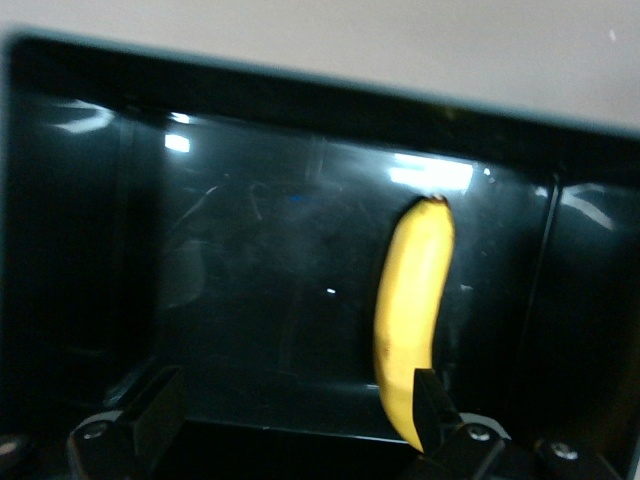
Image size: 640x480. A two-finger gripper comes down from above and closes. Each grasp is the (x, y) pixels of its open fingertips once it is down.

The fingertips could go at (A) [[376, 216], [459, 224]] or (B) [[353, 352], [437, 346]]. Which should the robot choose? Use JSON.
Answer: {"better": "B", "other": "off_balance"}

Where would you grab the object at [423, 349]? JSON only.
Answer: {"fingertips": [[356, 306], [440, 317]]}

